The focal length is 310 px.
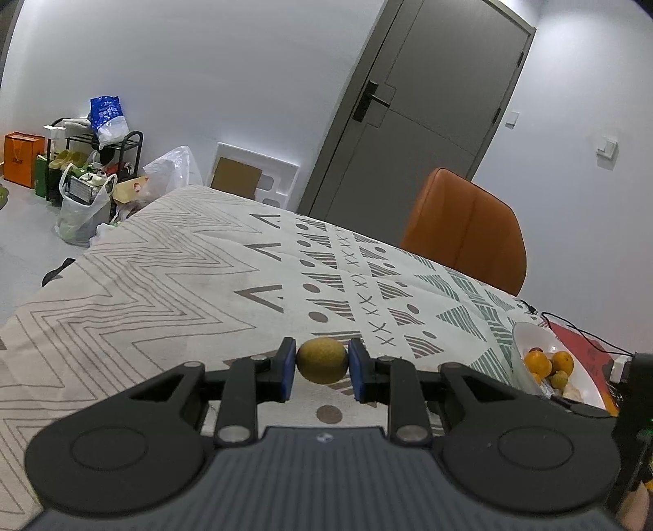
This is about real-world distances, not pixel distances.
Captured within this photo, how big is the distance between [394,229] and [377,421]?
165.2 centimetres

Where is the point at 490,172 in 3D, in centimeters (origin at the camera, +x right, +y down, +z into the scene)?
(94.2, -56.5, 146.5)

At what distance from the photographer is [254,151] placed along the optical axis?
1497mm

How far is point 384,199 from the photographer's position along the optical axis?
167.3cm

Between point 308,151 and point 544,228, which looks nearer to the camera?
point 544,228

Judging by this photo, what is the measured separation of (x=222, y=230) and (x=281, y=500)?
0.326 meters

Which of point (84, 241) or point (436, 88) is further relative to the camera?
point (436, 88)

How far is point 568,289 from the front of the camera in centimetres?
86.9

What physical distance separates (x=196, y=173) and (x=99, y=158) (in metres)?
0.622

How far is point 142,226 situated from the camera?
0.914 feet

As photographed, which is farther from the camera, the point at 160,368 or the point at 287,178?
the point at 287,178

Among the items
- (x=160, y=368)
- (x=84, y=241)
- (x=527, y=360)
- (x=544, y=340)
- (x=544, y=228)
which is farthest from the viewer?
(x=84, y=241)

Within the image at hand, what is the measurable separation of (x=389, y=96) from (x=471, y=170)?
66.9cm

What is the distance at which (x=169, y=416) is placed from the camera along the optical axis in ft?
0.198

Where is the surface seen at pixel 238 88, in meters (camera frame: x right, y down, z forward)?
(-0.442, -0.945, 1.313)

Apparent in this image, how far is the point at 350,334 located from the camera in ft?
0.853

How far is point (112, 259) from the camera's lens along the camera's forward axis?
0.218m

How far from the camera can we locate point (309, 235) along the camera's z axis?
0.409m

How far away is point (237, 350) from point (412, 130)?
5.313 ft

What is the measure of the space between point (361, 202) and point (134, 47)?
1.635 meters

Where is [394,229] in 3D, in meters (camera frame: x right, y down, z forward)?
(0.418, -0.257, 1.762)

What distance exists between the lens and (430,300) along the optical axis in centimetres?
37.9

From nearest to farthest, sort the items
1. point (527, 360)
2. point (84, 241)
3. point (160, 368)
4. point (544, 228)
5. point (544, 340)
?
point (160, 368), point (527, 360), point (544, 340), point (544, 228), point (84, 241)
